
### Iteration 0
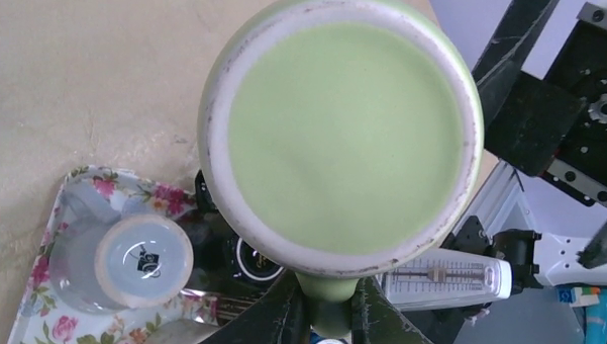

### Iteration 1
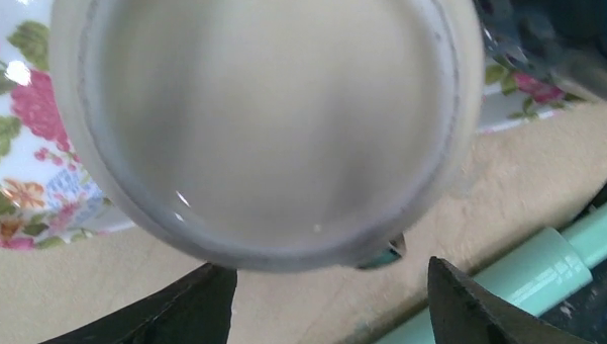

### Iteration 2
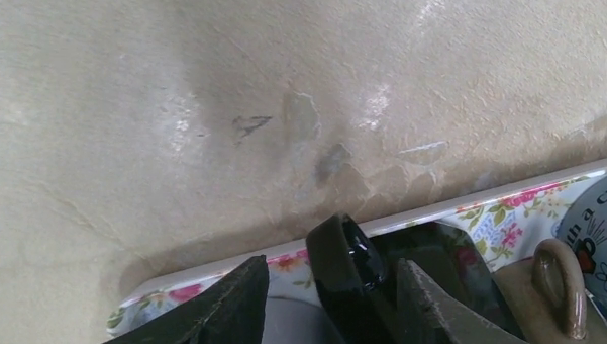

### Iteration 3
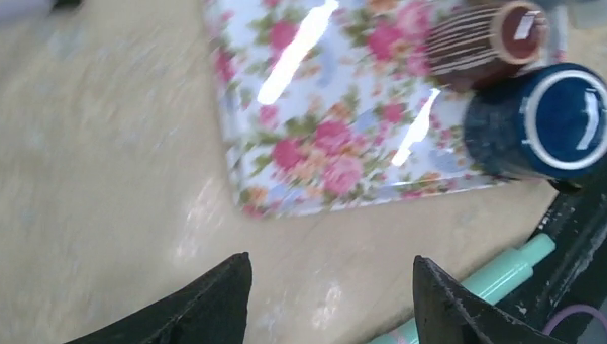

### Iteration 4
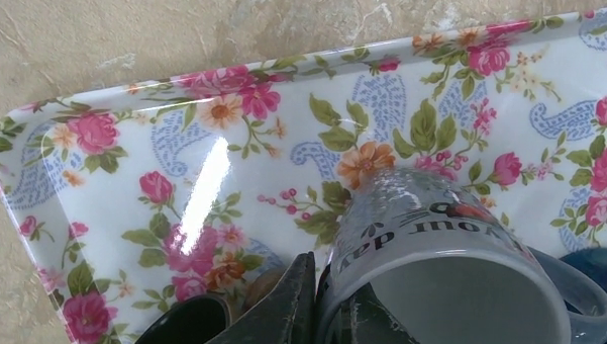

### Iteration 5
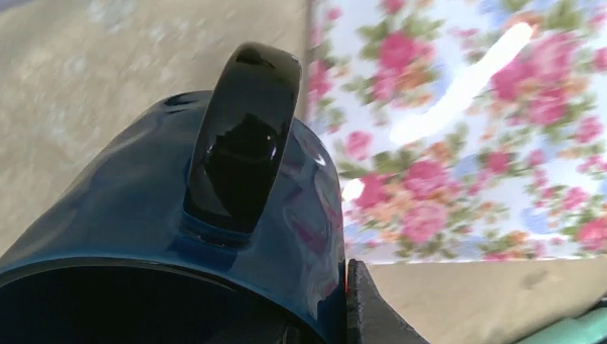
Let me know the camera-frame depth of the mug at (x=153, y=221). about 9.4cm
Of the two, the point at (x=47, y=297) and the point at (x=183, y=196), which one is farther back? the point at (x=47, y=297)
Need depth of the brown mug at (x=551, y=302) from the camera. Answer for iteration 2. about 19.3cm
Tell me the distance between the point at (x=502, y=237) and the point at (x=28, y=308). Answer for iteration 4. about 20.3cm
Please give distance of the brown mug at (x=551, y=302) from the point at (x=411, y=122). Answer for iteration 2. about 11.4cm
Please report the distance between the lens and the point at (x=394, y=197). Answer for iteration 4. about 13.9cm
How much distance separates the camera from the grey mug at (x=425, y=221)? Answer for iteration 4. about 11.2cm
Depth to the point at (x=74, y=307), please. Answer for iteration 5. about 14.0cm
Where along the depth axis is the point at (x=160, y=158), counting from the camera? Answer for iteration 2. about 17.0cm
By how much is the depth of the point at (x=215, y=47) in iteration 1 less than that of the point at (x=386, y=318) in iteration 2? 5.1cm
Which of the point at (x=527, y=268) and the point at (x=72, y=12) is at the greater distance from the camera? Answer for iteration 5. the point at (x=527, y=268)
